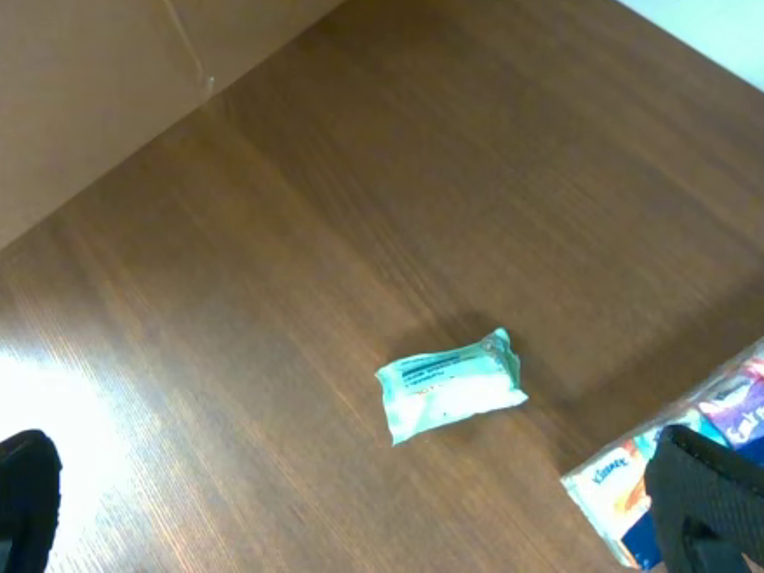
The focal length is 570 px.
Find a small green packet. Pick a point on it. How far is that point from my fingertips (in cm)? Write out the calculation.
Where the fingertips would meet: pixel (369, 461), depth ~ 9.5 cm
Small green packet: pixel (446, 387), depth ~ 45.1 cm
Ahead = object depth - fingertip depth = 45.1 - 9.5 = 35.6 cm
Right of the fingertips ~ 5.7 cm
Down from the fingertips ~ 6.7 cm
Total distance = sqrt(ahead**2 + right**2 + down**2) = sqrt(35.6**2 + 5.7**2 + 6.7**2) = 36.7 cm
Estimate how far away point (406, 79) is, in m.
0.63
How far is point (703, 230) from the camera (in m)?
0.52
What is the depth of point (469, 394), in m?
0.45
